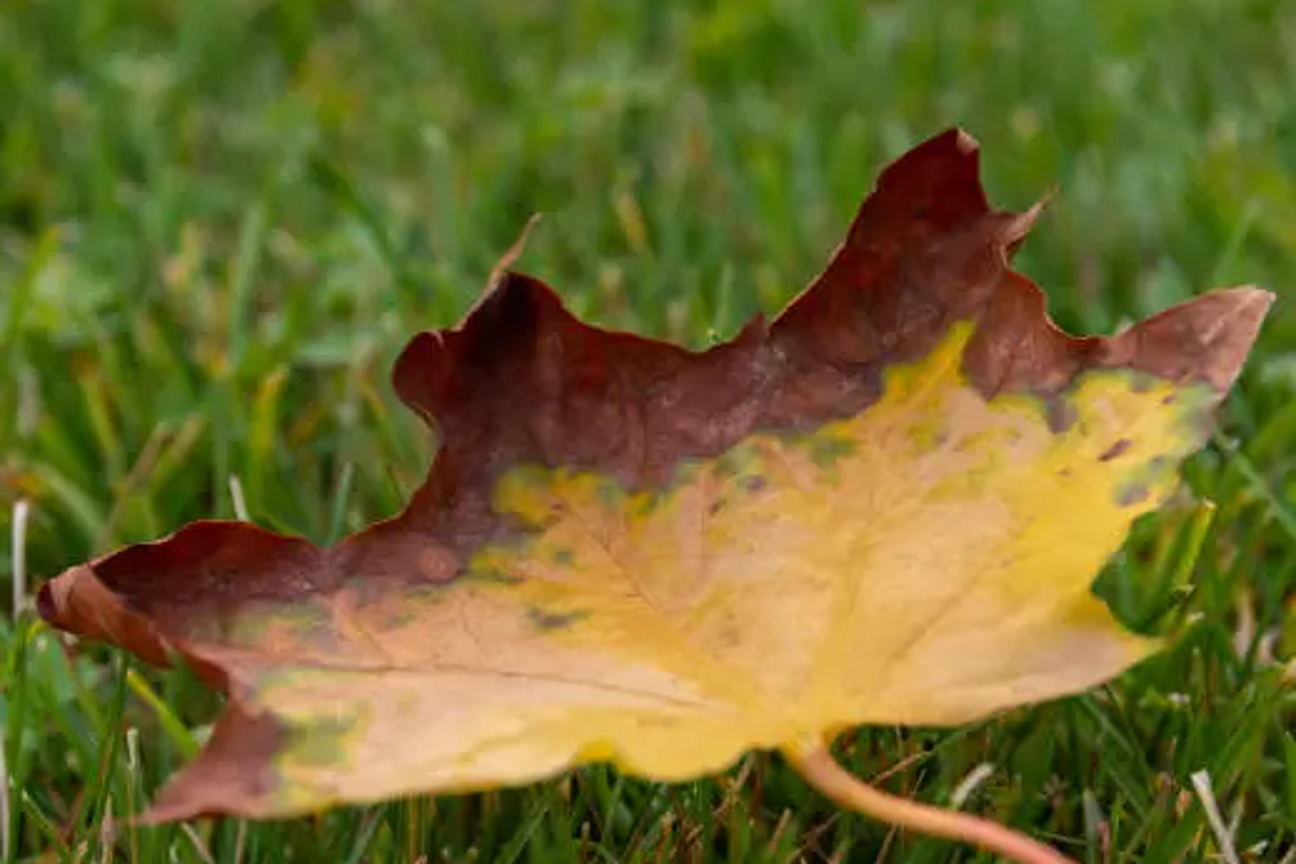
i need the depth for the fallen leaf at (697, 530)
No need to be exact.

28 centimeters

